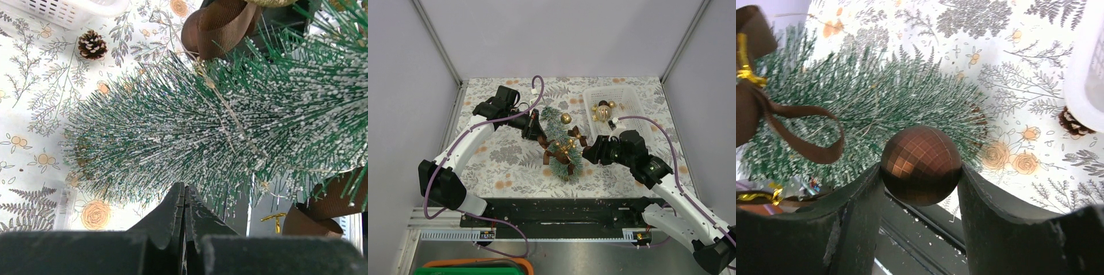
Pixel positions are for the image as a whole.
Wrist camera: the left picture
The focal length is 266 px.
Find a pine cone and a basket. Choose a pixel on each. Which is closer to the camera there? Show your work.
Pine cone: pixel (92, 43), depth ≈ 35.9 cm
Basket: pixel (71, 4), depth ≈ 27.7 cm
Compare the depths: 27.7 < 35.9
Closer: basket
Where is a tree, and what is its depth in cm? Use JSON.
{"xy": [227, 119], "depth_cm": 14.3}
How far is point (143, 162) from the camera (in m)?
0.201
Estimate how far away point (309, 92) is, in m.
0.111
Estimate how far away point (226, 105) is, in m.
0.142
